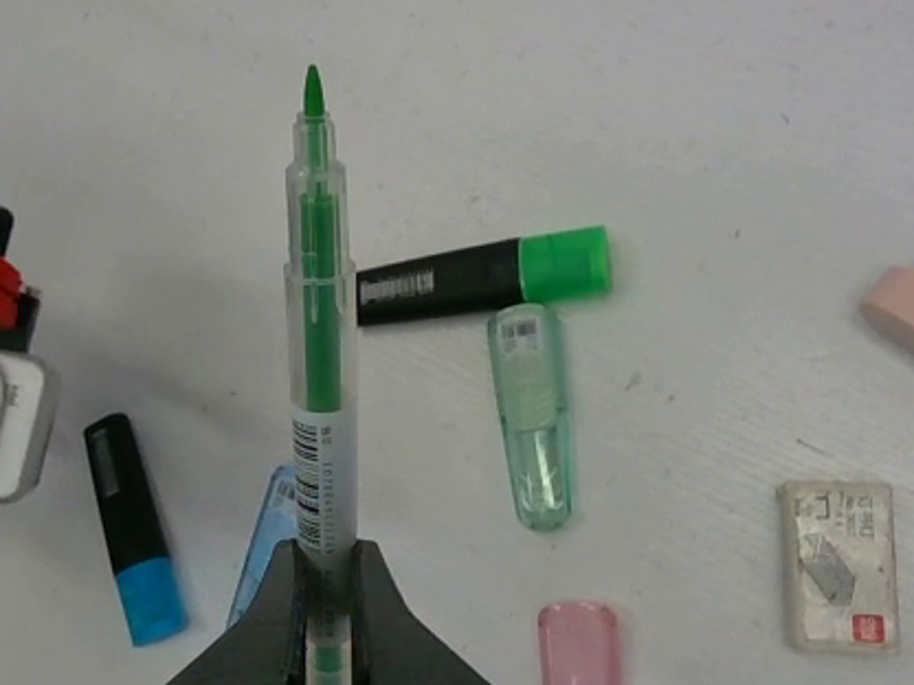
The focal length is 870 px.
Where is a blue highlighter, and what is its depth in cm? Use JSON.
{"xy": [152, 602], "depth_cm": 36.8}
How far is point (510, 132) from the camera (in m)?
0.357
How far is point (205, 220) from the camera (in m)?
0.410
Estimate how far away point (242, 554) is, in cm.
37.1
